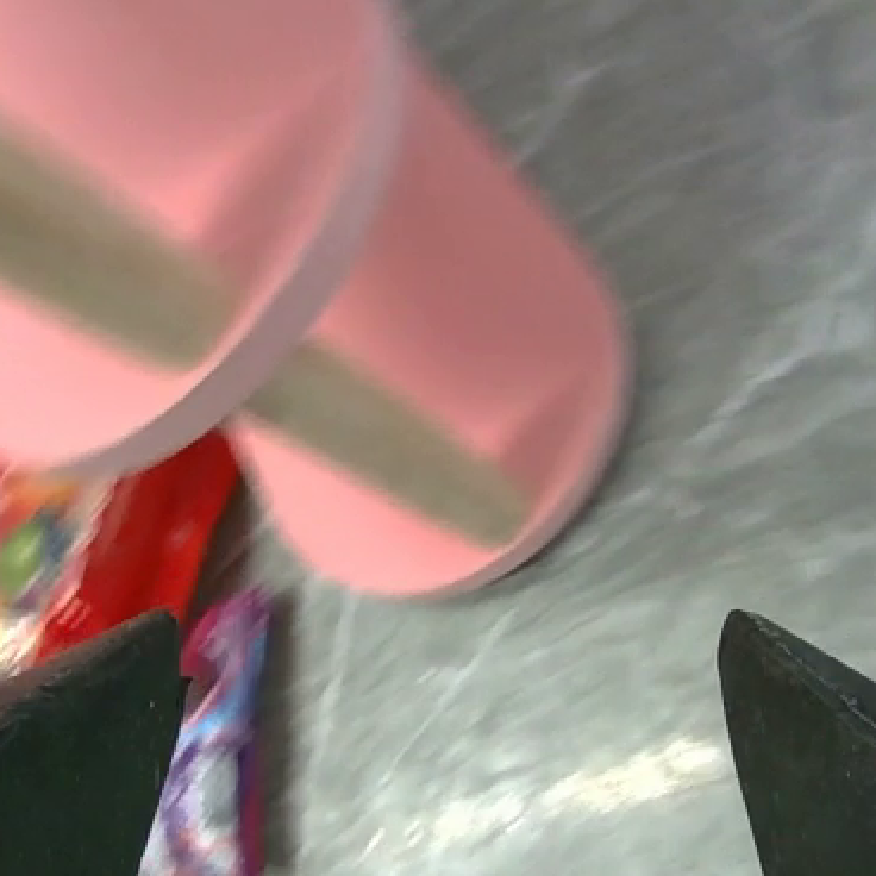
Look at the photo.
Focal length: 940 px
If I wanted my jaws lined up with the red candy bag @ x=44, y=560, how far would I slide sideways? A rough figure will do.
21 cm to the left, roughly.
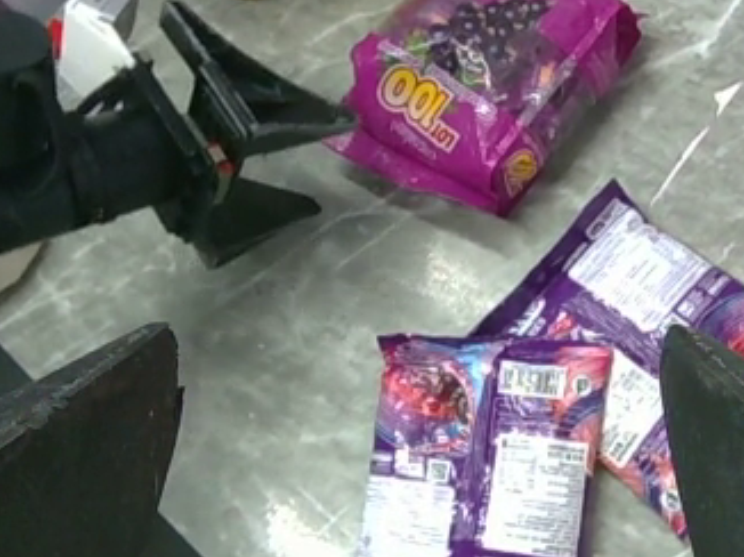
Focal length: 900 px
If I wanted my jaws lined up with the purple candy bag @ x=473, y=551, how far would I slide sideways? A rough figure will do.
2 cm to the right, roughly.
